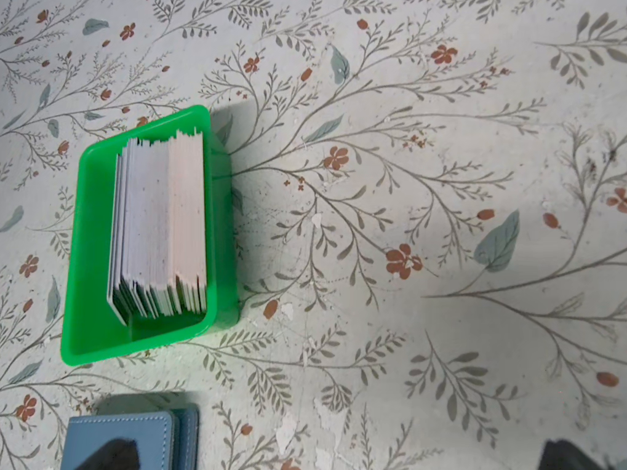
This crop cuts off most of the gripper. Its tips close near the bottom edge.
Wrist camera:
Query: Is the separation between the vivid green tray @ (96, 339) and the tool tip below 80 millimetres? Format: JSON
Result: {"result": false}
